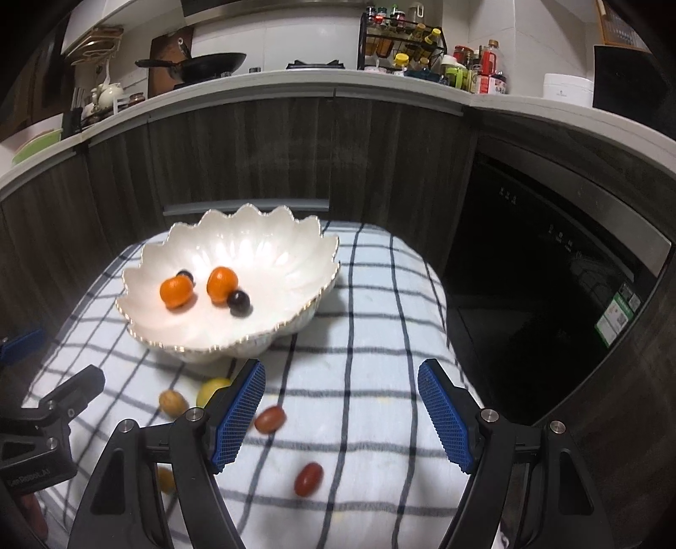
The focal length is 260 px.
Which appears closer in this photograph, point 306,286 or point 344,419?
point 344,419

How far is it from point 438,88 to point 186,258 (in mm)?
697

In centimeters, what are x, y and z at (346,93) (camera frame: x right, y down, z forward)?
(1.2, -51.0, 53.3)

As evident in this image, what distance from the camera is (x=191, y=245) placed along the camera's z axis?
357mm

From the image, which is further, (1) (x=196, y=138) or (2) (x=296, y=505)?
(1) (x=196, y=138)

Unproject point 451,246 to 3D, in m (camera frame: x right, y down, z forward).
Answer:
(0.360, -0.146, 0.790)

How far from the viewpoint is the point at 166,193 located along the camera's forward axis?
683 mm

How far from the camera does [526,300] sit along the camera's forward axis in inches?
17.04

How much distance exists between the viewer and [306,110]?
22.12 inches

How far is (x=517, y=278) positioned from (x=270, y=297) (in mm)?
484

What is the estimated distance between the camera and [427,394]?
4.06 inches

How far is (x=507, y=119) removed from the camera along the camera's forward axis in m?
0.410

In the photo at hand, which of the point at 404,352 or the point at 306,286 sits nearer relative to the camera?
the point at 404,352

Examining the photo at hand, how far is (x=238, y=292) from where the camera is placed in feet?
0.937

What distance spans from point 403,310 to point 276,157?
0.577m

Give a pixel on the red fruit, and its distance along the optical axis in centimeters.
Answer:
(269, 419), 19.2 centimeters

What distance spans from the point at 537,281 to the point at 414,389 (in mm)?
366

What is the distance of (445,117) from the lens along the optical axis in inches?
22.07
